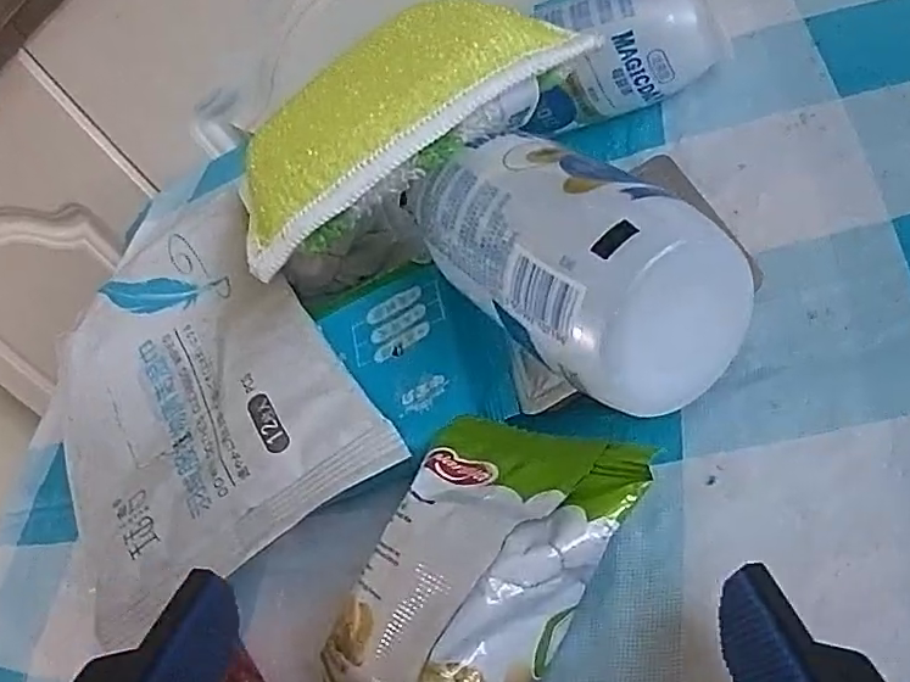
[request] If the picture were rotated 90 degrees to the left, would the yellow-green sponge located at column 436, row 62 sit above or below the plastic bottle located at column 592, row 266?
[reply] Below.
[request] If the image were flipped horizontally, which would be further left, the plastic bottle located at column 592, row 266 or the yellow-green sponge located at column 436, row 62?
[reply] The plastic bottle.
